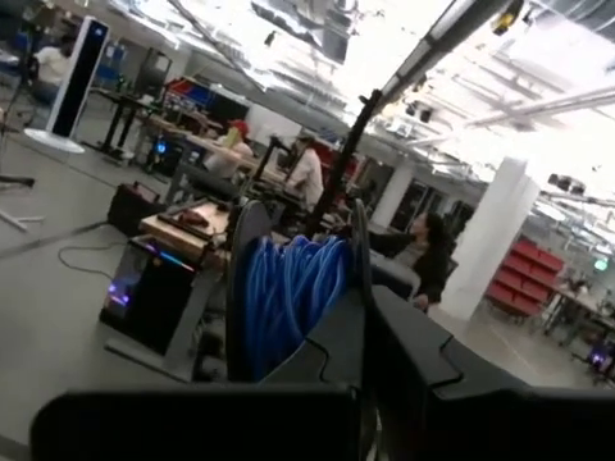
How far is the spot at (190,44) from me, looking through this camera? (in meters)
about 5.527 meters
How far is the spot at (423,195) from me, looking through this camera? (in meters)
about 5.403 meters
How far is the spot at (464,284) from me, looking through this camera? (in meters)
about 5.310 meters
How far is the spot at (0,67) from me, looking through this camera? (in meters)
about 3.559 meters
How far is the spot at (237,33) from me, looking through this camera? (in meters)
about 5.400 meters
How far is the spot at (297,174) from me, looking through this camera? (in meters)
about 3.654 meters
